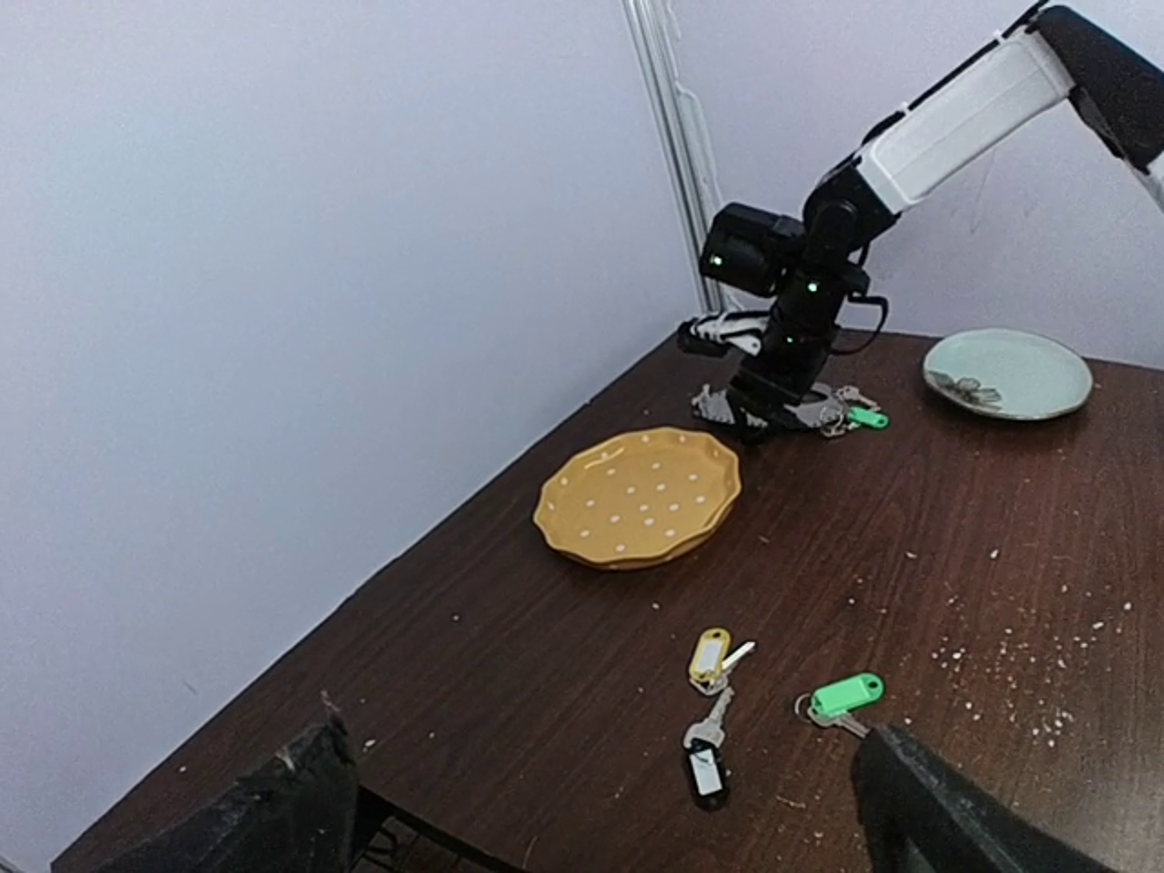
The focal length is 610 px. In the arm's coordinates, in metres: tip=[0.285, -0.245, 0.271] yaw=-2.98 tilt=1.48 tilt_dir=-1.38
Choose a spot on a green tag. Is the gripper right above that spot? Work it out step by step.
Green tag: at (846, 695)
Going straight down, the gripper lands: below the image
Gap right in the image ≈ 0.088 m
Gap up in the image ≈ 0.170 m
Image right, in the arm's axes = (cos(yaw), sin(yaw)) = (cos(-2.98), sin(-2.98)) = (-0.987, -0.161)
Image up, in the arm's axes = (-sin(yaw), cos(yaw)) = (0.161, -0.987)
Move = gap right × image right + gap up × image up = 0.088 × (-0.987, -0.161) + 0.170 × (0.161, -0.987) = (-0.059, -0.182) m
Target = tip + move = (0.285, -0.245) + (-0.059, -0.182) = (0.226, -0.427) m
Length of the move = √((-0.059)² + (-0.182)²) = 0.191 m
Lined up (within 0.02 m)? 0.191 ≥ 0.02, so no
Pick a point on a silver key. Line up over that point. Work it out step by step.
Silver key: at (710, 728)
Going straight down, the gripper lands: below the image
Gap right in the image ≈ -0.003 m
Gap up in the image ≈ 0.170 m
Image right, in the arm's axes = (cos(yaw), sin(yaw)) = (cos(-2.98), sin(-2.98)) = (-0.987, -0.161)
Image up, in the arm's axes = (-sin(yaw), cos(yaw)) = (0.161, -0.987)
Move = gap right × image right + gap up × image up = -0.003 × (-0.987, -0.161) + 0.170 × (0.161, -0.987) = (0.030, -0.167) m
Target = tip + move = (0.285, -0.245) + (0.030, -0.167) = (0.315, -0.412) m
Length of the move = √(0.030² + (-0.167)²) = 0.170 m
Lined up before the move (within 0.02 m)? 0.170 ≥ 0.02, so no
